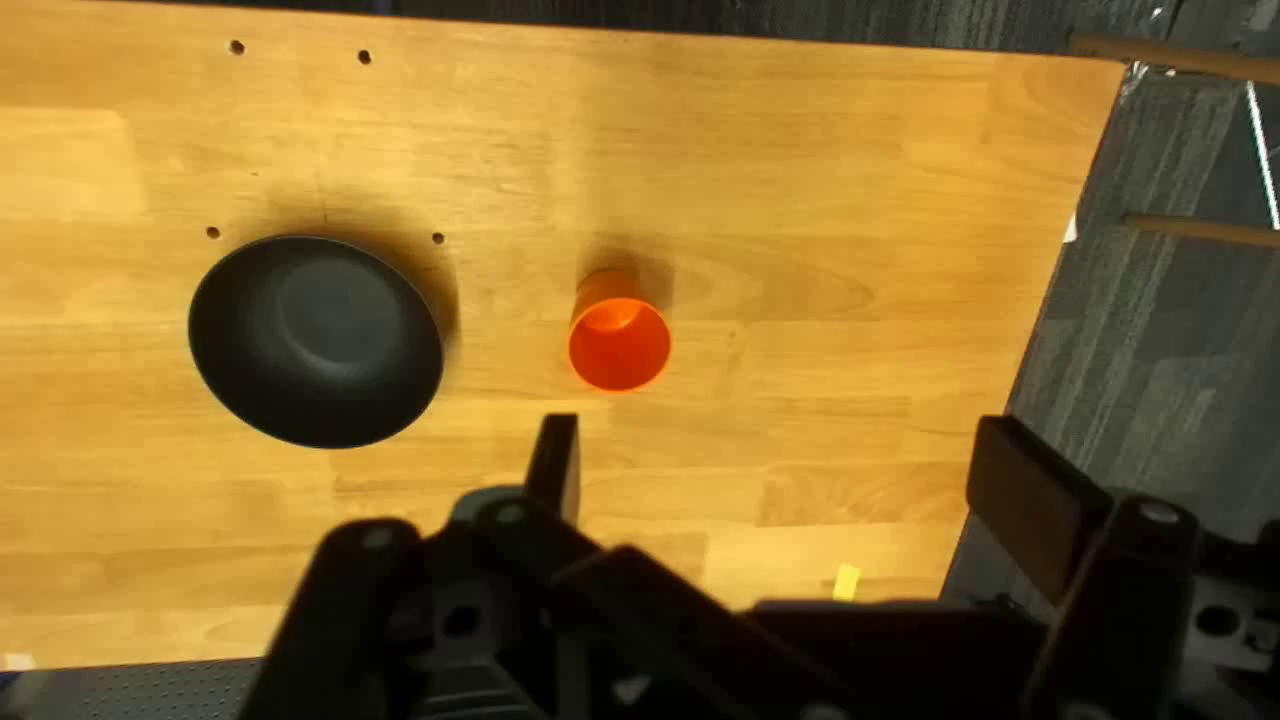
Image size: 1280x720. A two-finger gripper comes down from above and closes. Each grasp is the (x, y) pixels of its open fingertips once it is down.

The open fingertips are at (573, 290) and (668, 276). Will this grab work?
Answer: No

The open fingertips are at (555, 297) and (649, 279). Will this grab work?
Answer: Yes

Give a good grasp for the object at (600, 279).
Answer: [[550, 301], [659, 287]]

